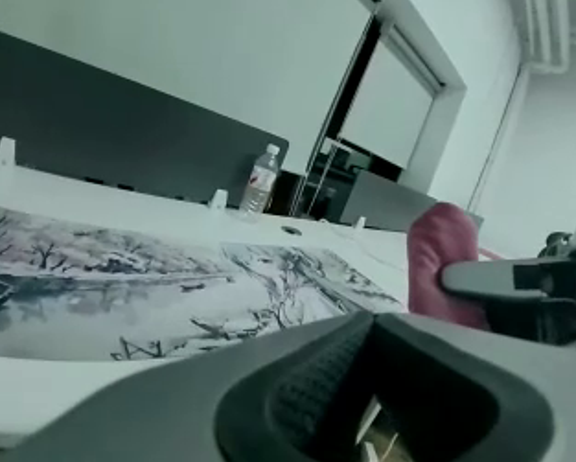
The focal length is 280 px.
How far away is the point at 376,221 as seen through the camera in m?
1.282

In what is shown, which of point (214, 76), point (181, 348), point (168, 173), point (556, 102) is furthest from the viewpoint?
point (556, 102)

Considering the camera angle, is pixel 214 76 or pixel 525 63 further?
pixel 525 63

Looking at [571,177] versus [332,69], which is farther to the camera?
[571,177]

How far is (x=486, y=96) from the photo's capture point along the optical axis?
1.607 meters

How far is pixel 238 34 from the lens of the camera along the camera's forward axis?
785mm

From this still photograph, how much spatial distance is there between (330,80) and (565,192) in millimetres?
2444

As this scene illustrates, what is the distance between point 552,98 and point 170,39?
3.175 m

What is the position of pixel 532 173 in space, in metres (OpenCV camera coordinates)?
(2.286, -0.476, 1.922)

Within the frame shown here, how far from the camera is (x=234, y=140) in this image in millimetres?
761

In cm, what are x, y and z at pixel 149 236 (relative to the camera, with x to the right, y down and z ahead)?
(-26.8, 1.6, 55.0)

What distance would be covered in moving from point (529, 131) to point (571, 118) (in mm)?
460

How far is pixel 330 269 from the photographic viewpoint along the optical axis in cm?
69.8

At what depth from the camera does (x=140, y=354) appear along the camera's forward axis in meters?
0.305

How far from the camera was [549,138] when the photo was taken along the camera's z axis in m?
1.773

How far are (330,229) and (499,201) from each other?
218.6 centimetres

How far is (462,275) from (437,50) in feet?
5.022

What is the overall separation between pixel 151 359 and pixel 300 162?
0.986 m

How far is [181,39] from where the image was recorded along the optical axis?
0.717 meters

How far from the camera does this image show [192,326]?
14.81 inches

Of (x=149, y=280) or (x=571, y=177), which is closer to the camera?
(x=149, y=280)

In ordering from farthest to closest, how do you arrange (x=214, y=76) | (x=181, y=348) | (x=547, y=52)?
(x=547, y=52)
(x=214, y=76)
(x=181, y=348)

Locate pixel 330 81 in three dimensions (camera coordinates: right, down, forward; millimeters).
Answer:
(151, -618, 1047)
